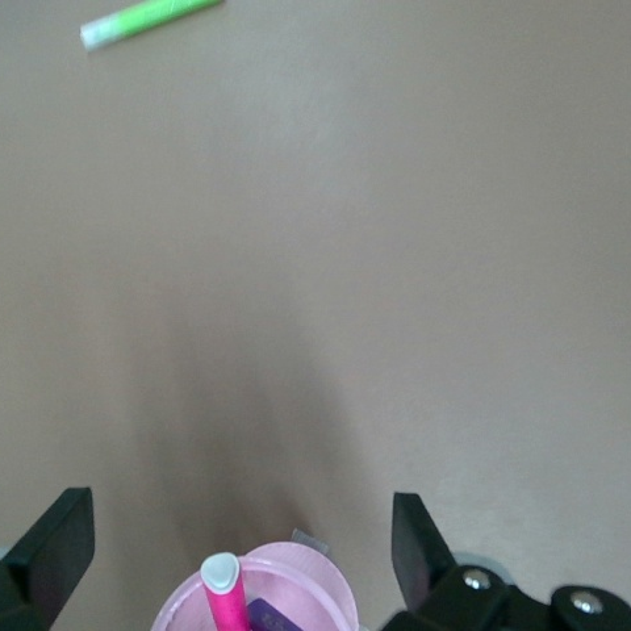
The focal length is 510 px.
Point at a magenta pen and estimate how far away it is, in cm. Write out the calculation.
Position in the image: (225, 594)
Edges: (207, 596), (244, 589)
Apparent span = √((244 - 207)² + (596 - 589)²) = 38 px
True span ≈ 1.5 cm
Distance = focal length × true span / apparent span = 510 × 1.5 / 38 = 20.1 cm
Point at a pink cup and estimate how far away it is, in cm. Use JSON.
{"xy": [257, 594], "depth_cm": 22.2}
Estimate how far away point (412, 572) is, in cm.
12.6
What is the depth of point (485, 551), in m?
0.287
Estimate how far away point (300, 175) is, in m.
0.381
